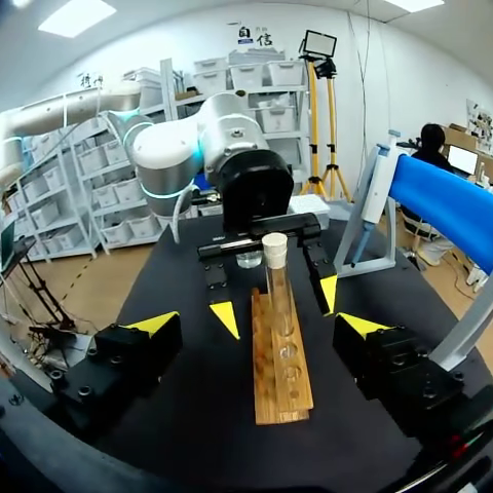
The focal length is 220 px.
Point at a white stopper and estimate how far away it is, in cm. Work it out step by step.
Location: (273, 241)
Edge pixels: (274, 233), (274, 268)
Size in the image = 268 - 233 = 35 px
Real size ≈ 3.0 cm
Depth = focal length * real size / size in the image = 220 * 3.0 / 35 = 18.9 cm
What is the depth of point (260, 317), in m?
0.319
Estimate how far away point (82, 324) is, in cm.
123.4
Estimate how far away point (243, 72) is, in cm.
140.2
